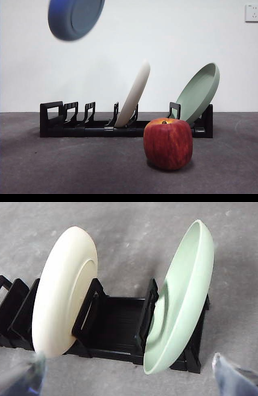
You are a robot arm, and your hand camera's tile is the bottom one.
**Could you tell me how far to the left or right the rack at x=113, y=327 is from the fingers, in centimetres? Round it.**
3 cm left

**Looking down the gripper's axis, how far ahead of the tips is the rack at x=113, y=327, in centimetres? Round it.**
31 cm

